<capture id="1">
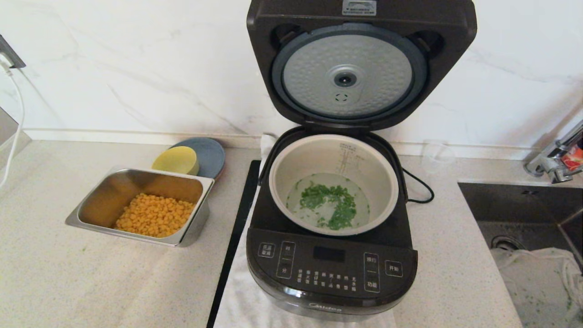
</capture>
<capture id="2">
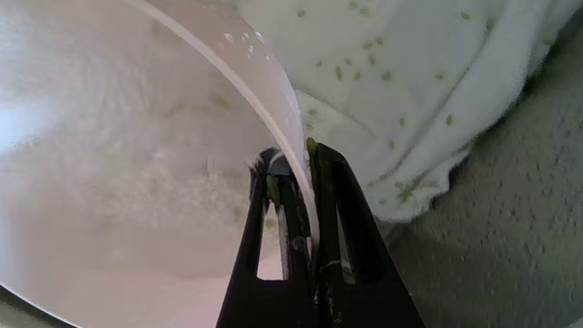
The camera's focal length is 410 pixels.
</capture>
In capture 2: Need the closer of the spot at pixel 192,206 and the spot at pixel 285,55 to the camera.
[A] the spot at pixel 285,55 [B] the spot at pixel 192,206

[B] the spot at pixel 192,206

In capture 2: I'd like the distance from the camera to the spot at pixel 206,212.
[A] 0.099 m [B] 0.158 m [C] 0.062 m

[B] 0.158 m

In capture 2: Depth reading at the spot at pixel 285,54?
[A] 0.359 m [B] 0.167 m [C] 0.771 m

[A] 0.359 m

